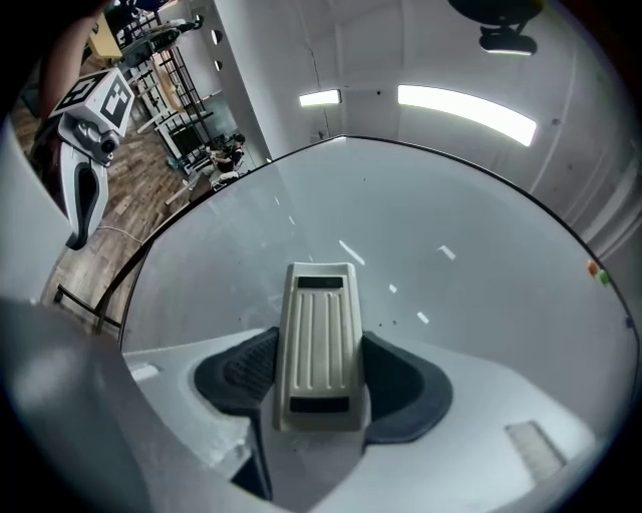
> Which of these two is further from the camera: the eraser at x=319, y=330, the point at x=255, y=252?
the point at x=255, y=252
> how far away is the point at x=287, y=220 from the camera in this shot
22.7 centimetres
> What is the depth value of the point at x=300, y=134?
337.2 centimetres
